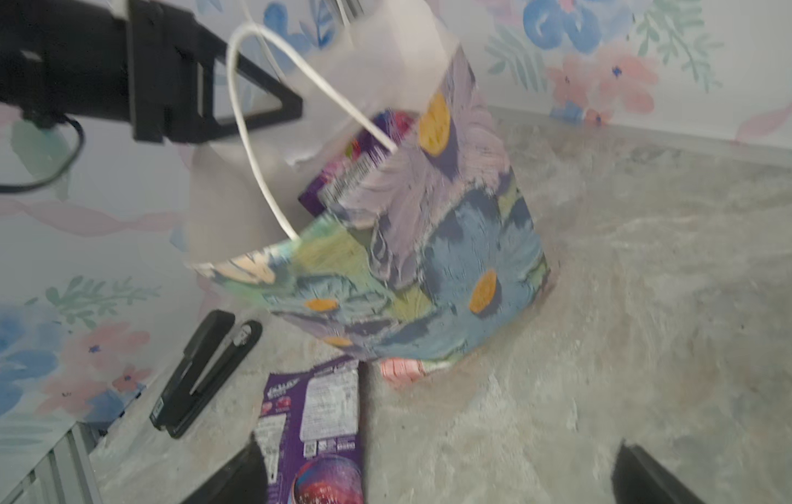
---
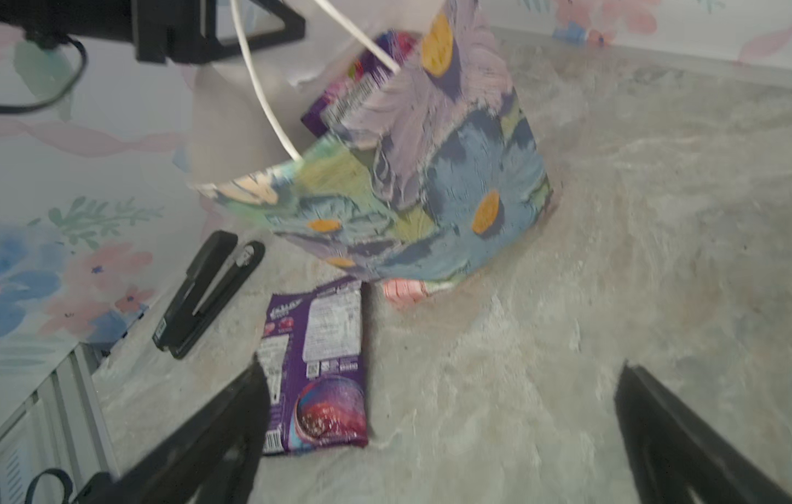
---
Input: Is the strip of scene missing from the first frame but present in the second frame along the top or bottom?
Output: bottom
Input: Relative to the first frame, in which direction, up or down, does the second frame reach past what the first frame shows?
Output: down
